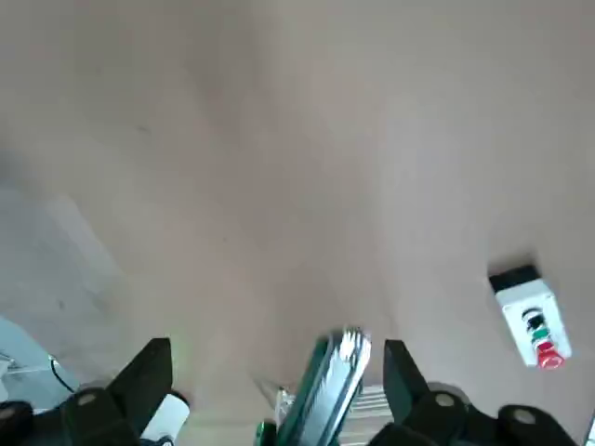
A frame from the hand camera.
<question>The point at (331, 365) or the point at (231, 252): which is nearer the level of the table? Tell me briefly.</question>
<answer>It's the point at (231, 252).</answer>
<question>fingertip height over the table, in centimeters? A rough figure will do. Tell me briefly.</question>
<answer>The drop is 36 cm.</answer>
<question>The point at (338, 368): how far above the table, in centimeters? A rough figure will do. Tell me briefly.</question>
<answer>It's 35 cm up.</answer>
